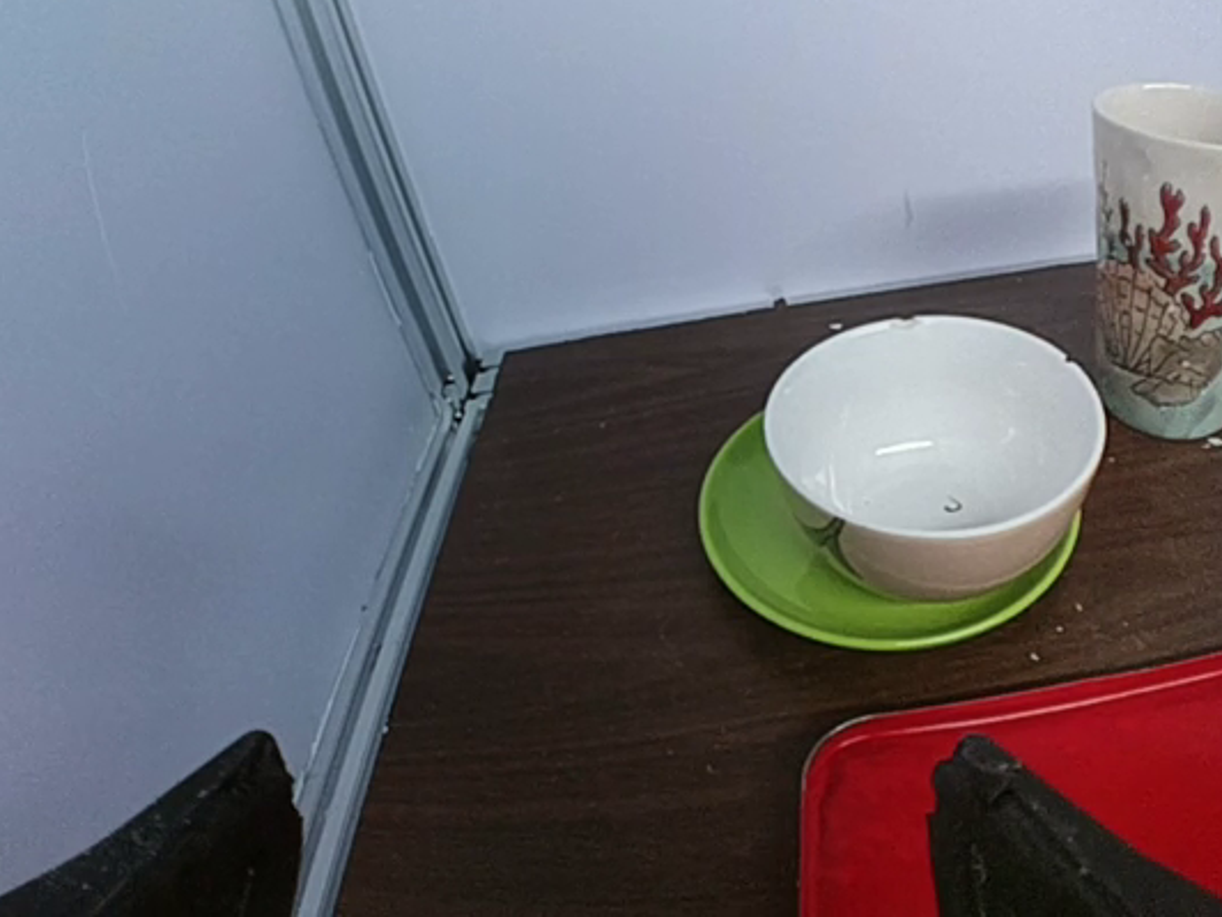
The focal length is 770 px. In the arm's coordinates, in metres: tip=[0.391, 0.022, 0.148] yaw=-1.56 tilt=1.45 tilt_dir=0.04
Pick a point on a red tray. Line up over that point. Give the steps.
Red tray: at (1190, 757)
Spot straight below the gripper: below the image
Error right in the image ≈ 0.152 m
Error up in the image ≈ 0.037 m
Image right, in the arm's axes = (cos(yaw), sin(yaw)) = (cos(-1.56), sin(-1.56)) = (0.011, -1.000)
Image up, in the arm's axes = (-sin(yaw), cos(yaw)) = (1.000, 0.011)
Move = error right × image right + error up × image up = 0.152 × (0.011, -1.000) + 0.037 × (1.000, 0.011) = (0.039, -0.152) m
Target = tip + move = (0.391, 0.022) + (0.039, -0.152) = (0.430, -0.130) m
Distance to move = √(0.039² + (-0.152)²) = 0.157 m
Lined up already (within 0.02 m)? 0.157 ≥ 0.02, so no
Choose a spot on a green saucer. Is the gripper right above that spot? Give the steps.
Green saucer: at (782, 573)
Spot straight below the gripper: below the image
Error right in the image ≈ 0.036 m
Error up in the image ≈ 0.147 m
Image right, in the arm's axes = (cos(yaw), sin(yaw)) = (cos(-1.56), sin(-1.56)) = (0.011, -1.000)
Image up, in the arm's axes = (-sin(yaw), cos(yaw)) = (1.000, 0.011)
Move = error right × image right + error up × image up = 0.036 × (0.011, -1.000) + 0.147 × (1.000, 0.011) = (0.147, -0.034) m
Target = tip + move = (0.391, 0.022) + (0.147, -0.034) = (0.538, -0.012) m
Distance to move = √(0.147² + (-0.034)²) = 0.151 m
Lined up (within 0.02 m)? 0.151 ≥ 0.02, so no
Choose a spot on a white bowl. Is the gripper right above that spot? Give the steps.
White bowl: at (936, 435)
Spot straight below the gripper: below the image
Error right in the image ≈ 0.107 m
Error up in the image ≈ 0.184 m
Image right, in the arm's axes = (cos(yaw), sin(yaw)) = (cos(-1.56), sin(-1.56)) = (0.011, -1.000)
Image up, in the arm's axes = (-sin(yaw), cos(yaw)) = (1.000, 0.011)
Move = error right × image right + error up × image up = 0.107 × (0.011, -1.000) + 0.184 × (1.000, 0.011) = (0.185, -0.105) m
Target = tip + move = (0.391, 0.022) + (0.185, -0.105) = (0.576, -0.083) m
Distance to move = √(0.185² + (-0.105)²) = 0.213 m
Lined up (within 0.02 m)? 0.213 ≥ 0.02, so no
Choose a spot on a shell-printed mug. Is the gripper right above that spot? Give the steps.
Shell-printed mug: at (1200, 182)
Spot straight below the gripper: below the image
Error right in the image ≈ 0.213 m
Error up in the image ≈ 0.169 m
Image right, in the arm's axes = (cos(yaw), sin(yaw)) = (cos(-1.56), sin(-1.56)) = (0.011, -1.000)
Image up, in the arm's axes = (-sin(yaw), cos(yaw)) = (1.000, 0.011)
Move = error right × image right + error up × image up = 0.213 × (0.011, -1.000) + 0.169 × (1.000, 0.011) = (0.171, -0.211) m
Target = tip + move = (0.391, 0.022) + (0.171, -0.211) = (0.562, -0.189) m
Distance to move = √(0.171² + (-0.211)²) = 0.272 m
Lined up (within 0.02 m)? 0.272 ≥ 0.02, so no
